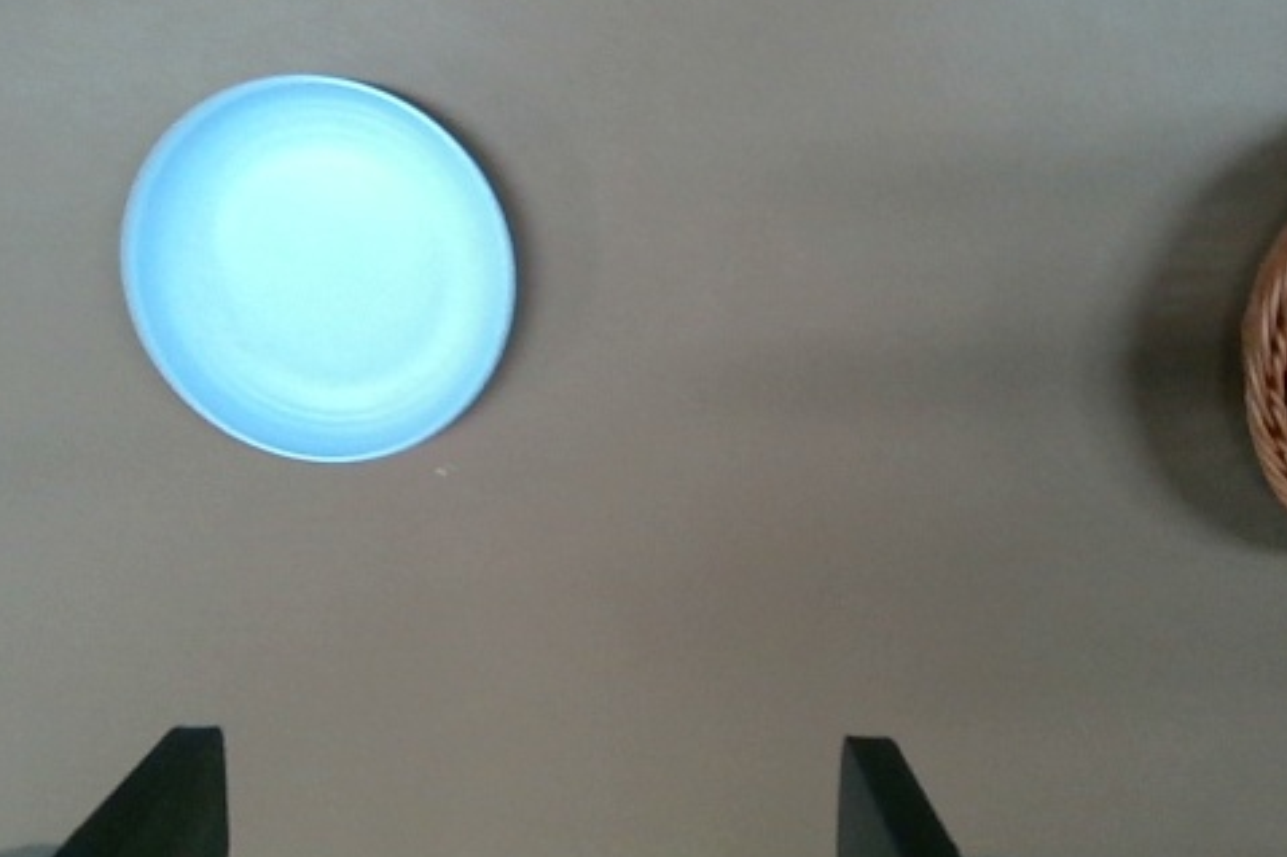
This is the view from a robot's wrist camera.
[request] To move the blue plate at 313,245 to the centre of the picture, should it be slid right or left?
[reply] right
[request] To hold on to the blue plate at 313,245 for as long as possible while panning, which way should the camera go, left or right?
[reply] left
